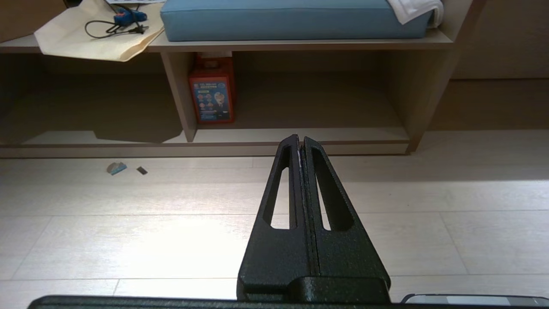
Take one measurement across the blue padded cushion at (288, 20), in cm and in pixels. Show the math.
True size: about 69.6 cm
Edge pixels: (163, 20), (428, 20)
Size in the image = 428 - 163 = 265 px
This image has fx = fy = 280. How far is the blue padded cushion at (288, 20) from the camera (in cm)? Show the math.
Distance from the camera = focal length * true size / size in the image = 280 * 69.6 / 265 = 73.5 cm
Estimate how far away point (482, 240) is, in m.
0.798
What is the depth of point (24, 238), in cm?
81.0
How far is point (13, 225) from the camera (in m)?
0.841
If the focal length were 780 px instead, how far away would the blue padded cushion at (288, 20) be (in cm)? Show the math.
Distance from the camera = focal length * true size / size in the image = 780 * 69.6 / 265 = 204.9 cm
